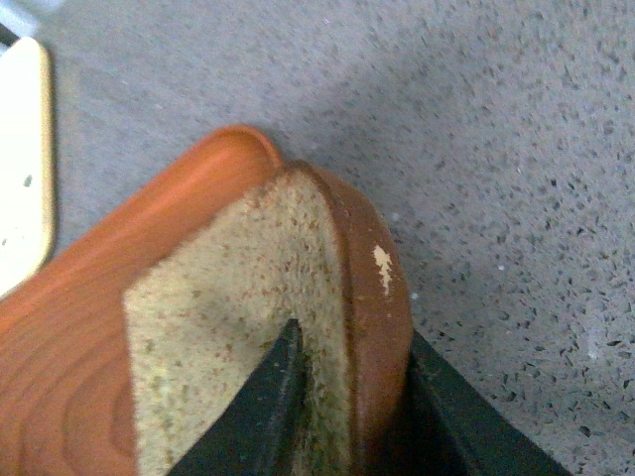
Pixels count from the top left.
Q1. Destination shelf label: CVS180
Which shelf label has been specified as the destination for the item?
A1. CVS180

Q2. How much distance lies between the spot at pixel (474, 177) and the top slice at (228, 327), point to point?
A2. About 3.9 inches.

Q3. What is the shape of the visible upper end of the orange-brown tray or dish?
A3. The visible upper end is rounded.

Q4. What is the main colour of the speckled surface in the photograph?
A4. Grey

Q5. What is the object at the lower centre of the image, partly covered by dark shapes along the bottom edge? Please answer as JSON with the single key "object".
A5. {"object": "slice of bread"}

